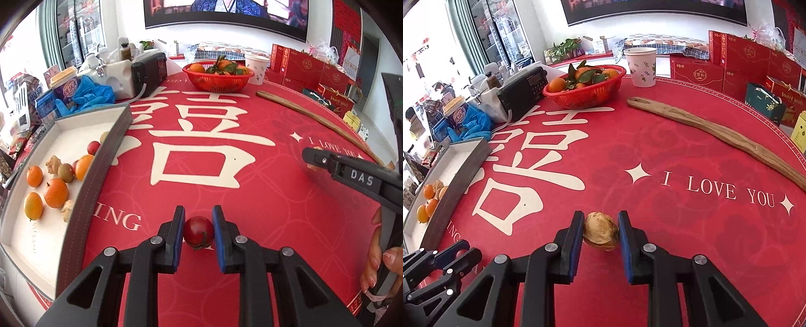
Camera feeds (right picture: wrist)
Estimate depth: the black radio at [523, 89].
343 millimeters
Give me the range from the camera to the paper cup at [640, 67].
299 millimeters
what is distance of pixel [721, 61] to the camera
874 millimeters
